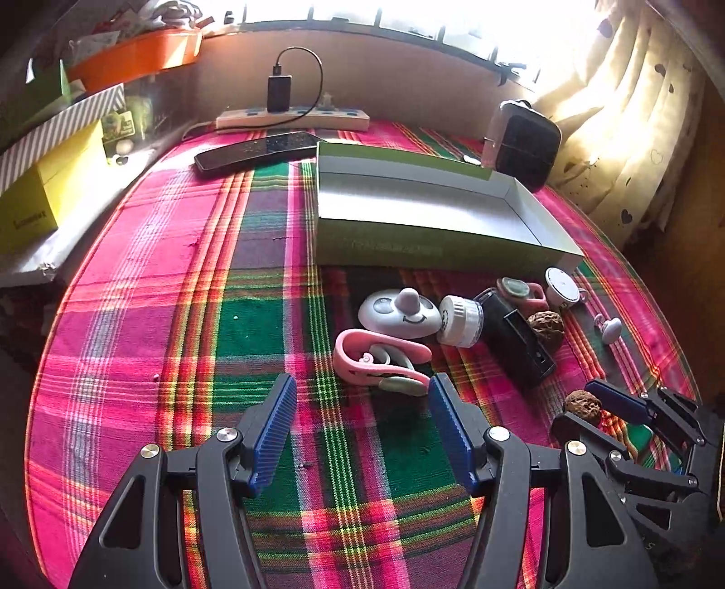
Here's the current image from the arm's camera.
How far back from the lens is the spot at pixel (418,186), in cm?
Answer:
about 27.4 centimetres
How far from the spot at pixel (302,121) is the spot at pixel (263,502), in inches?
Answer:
about 18.6 inches
